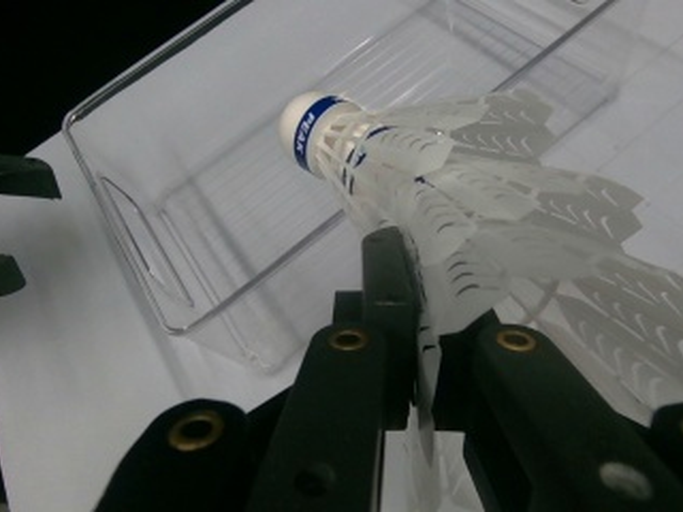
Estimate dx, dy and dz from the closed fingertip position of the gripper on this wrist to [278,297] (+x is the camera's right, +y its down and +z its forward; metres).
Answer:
(-0.049, 0.016, 0.140)

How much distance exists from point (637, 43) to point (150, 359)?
1.081 feet

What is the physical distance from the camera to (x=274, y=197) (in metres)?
0.28

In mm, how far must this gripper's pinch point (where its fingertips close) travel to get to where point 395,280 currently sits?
24

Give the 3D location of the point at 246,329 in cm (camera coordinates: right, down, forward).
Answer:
(-4.9, 3.8, 24.4)

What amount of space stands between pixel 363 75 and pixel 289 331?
0.18 meters

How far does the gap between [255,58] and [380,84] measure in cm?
10.8

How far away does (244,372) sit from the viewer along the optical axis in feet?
0.79

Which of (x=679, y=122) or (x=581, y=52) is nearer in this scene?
(x=679, y=122)

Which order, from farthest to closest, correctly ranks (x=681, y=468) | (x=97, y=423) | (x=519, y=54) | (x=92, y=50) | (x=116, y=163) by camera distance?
1. (x=92, y=50)
2. (x=116, y=163)
3. (x=519, y=54)
4. (x=97, y=423)
5. (x=681, y=468)

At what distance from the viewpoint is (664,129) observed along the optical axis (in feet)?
0.75

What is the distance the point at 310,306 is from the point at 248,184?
9.6 cm

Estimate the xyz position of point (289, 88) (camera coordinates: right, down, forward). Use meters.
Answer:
(-0.036, -0.116, 0.324)

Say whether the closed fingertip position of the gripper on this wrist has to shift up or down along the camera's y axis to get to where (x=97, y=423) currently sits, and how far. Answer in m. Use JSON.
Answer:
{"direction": "down", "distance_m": 0.082}

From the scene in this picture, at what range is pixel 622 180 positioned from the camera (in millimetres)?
225

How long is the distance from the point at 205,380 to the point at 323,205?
4.49 inches

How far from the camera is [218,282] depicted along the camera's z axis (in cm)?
26.8

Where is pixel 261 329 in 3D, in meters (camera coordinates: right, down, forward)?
(-0.041, 0.038, 0.245)

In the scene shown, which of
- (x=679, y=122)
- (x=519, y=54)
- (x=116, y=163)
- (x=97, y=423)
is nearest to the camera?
(x=679, y=122)

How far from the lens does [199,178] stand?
30.9cm

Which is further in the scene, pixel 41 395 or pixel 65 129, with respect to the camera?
pixel 41 395

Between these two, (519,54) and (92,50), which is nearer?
(519,54)

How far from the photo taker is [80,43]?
427mm

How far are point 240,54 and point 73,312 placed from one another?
0.22 meters

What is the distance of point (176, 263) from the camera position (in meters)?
0.28

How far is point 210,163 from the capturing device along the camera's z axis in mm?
313

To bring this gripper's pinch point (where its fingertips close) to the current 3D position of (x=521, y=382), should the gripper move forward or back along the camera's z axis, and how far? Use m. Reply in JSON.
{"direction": "back", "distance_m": 0.050}
